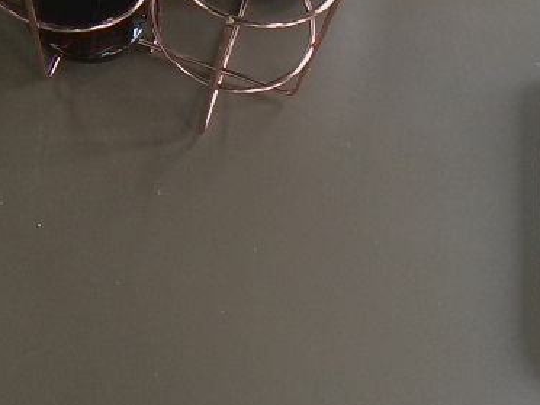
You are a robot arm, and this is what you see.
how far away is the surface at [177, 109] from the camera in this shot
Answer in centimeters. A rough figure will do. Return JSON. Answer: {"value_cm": 40}
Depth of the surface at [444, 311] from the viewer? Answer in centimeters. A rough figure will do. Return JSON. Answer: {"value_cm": 39}
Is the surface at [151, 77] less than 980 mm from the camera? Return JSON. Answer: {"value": true}
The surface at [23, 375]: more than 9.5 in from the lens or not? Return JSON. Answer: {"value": true}
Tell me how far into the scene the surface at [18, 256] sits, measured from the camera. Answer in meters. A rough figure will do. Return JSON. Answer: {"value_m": 0.36}
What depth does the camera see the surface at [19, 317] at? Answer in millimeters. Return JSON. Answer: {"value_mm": 347}
